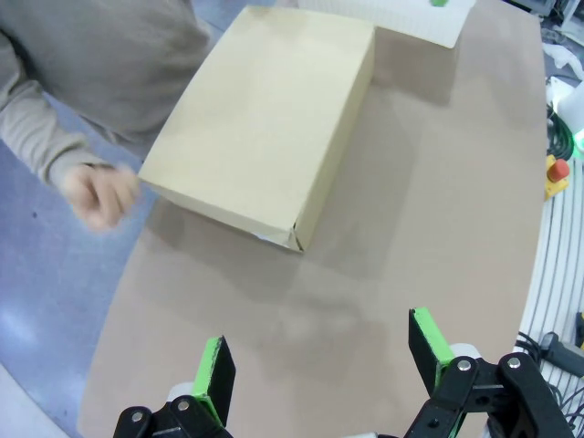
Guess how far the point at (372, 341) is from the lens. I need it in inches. 16.6 in.
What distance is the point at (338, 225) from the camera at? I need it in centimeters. 46.3 cm.
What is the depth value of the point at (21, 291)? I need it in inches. 55.9 in.
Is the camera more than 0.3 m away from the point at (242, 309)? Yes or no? Yes.
